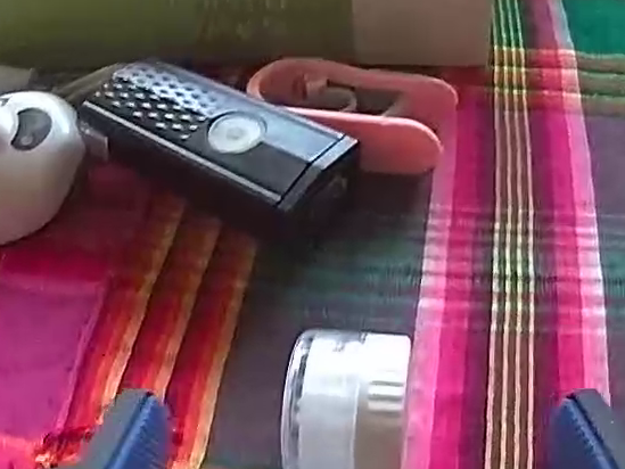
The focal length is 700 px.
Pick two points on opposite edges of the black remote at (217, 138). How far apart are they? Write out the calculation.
True size ≈ 2.7 cm
Edges: (191, 200), (238, 92)
Size in the image = √((238 - 191)² + (200 - 92)²) = 118 px
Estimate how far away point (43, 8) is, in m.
0.186
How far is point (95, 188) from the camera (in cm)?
17.1
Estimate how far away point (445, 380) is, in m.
0.131
